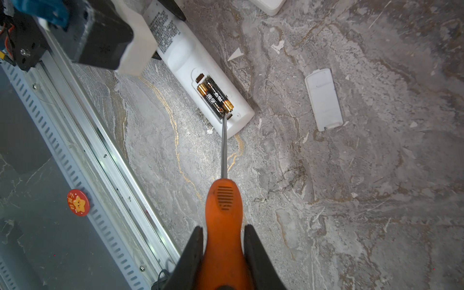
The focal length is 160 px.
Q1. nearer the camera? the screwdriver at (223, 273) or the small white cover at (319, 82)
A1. For the screwdriver at (223, 273) versus the small white cover at (319, 82), closer to the camera is the screwdriver.

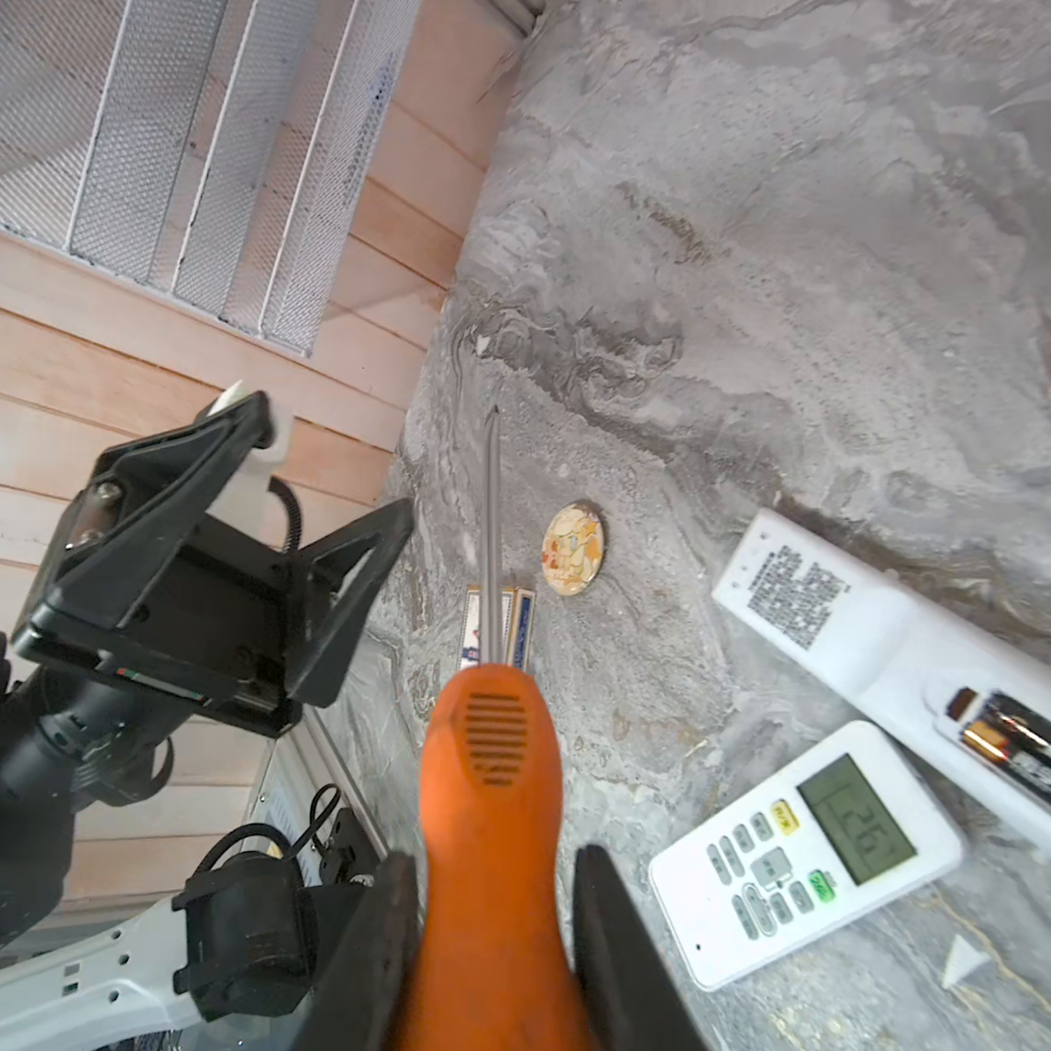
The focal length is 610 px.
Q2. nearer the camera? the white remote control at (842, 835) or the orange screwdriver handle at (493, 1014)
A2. For the white remote control at (842, 835) versus the orange screwdriver handle at (493, 1014), closer to the camera is the orange screwdriver handle.

